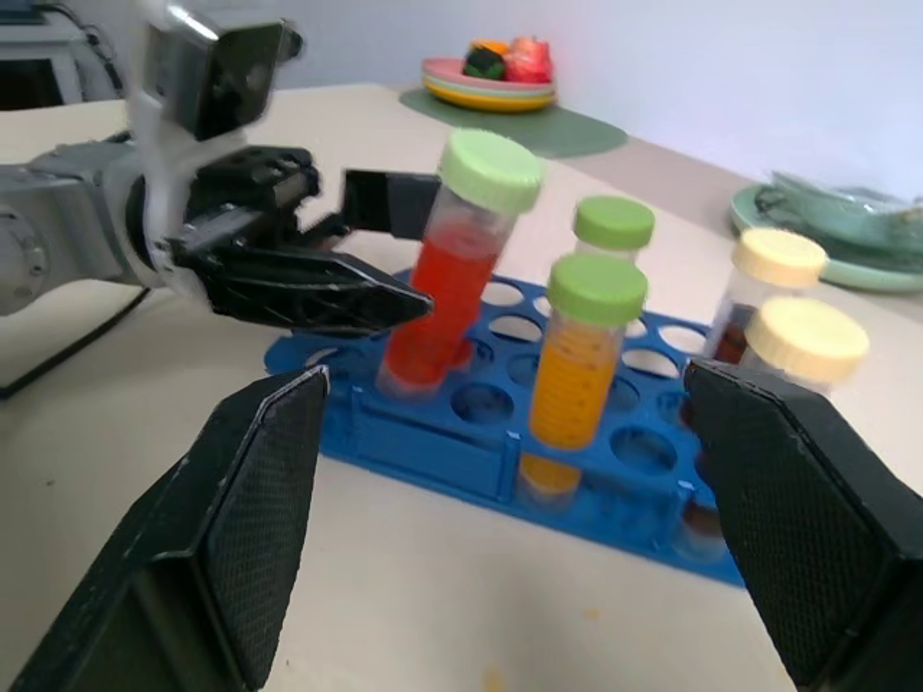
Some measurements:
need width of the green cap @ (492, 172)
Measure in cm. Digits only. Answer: 3.4
